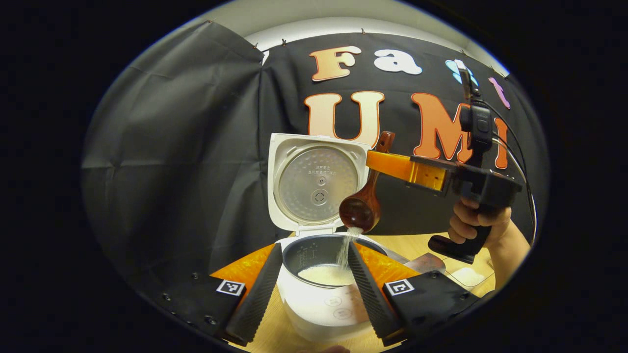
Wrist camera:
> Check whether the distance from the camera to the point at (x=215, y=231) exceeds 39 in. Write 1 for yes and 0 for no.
0
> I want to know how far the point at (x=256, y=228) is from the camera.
~26.3 in
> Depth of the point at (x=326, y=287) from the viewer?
~6.5 in
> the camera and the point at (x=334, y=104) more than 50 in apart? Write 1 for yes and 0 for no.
0
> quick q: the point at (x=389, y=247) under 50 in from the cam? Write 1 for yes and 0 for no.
1
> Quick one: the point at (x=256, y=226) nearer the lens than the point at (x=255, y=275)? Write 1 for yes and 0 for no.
0
